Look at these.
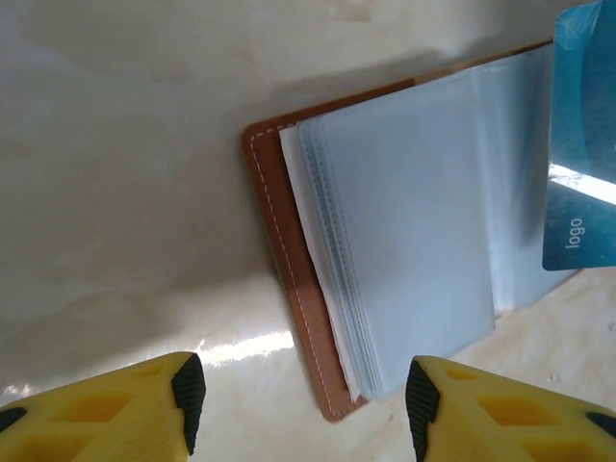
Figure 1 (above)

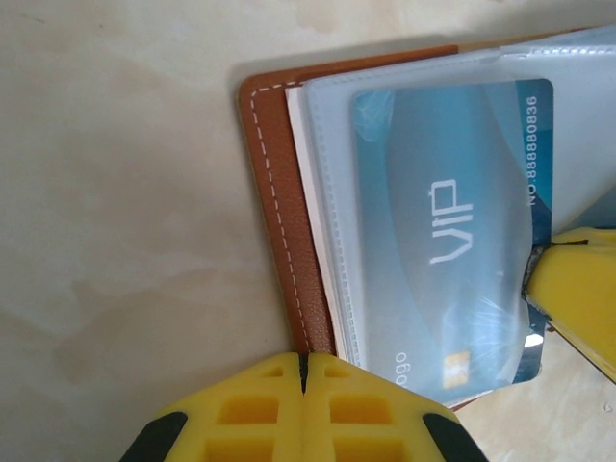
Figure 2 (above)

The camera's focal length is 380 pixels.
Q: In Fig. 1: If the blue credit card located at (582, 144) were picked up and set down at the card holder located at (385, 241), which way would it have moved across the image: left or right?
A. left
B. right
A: A
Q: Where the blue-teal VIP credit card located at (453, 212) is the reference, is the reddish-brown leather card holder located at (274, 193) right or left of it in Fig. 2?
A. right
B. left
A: B
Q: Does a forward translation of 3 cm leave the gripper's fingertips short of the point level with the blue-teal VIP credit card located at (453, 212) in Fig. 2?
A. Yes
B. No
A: B
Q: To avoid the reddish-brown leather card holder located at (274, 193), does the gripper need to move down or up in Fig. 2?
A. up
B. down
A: B
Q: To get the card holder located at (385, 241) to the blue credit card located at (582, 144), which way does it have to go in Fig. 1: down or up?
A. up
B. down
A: A
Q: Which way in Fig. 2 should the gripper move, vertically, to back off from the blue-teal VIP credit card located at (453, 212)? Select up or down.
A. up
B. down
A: B
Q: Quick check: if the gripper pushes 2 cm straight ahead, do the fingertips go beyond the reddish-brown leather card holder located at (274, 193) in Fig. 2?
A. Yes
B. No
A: A
